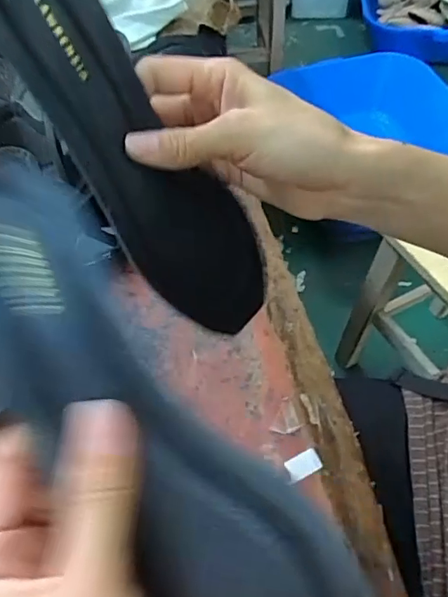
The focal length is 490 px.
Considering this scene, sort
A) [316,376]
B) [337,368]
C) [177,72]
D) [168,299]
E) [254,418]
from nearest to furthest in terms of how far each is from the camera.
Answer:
[177,72], [168,299], [254,418], [316,376], [337,368]

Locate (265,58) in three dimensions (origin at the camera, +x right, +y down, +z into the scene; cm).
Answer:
(12.3, -71.2, 144.1)

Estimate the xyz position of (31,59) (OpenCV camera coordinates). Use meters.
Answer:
(-0.086, -0.107, 0.215)

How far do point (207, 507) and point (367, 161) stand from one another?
7.08 inches

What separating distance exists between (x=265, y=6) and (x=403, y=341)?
1236mm

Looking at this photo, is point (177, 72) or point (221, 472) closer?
point (221, 472)

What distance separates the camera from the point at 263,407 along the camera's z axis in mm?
386

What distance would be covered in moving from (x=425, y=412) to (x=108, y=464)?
367 mm

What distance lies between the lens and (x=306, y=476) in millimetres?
357

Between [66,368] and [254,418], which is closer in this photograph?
[66,368]

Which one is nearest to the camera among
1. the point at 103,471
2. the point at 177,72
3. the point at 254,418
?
the point at 103,471

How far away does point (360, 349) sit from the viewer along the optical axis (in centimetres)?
108.0

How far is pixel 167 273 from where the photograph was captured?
0.904 ft

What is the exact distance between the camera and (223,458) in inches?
6.75

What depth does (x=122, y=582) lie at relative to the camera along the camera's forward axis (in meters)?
0.141

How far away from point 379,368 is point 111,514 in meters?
0.991

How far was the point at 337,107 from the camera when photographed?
1.547 m

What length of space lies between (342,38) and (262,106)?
6.599 ft

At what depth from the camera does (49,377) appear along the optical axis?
0.566ft

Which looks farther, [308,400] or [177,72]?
[308,400]

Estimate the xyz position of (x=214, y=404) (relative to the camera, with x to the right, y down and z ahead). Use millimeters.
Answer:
(-7, 82, 386)

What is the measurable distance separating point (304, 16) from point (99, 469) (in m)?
2.261

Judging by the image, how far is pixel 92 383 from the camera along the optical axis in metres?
0.172
